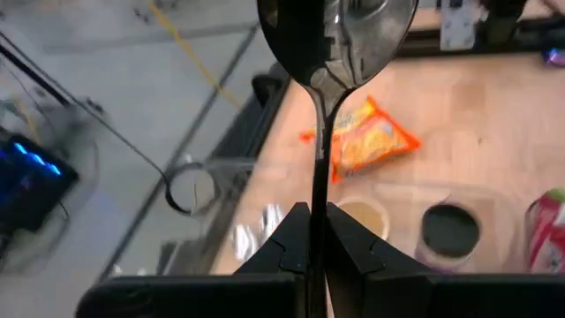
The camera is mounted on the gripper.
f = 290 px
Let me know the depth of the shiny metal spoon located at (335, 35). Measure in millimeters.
81 mm
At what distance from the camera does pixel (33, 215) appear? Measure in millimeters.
1866 mm
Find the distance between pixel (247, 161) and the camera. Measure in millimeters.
484 mm
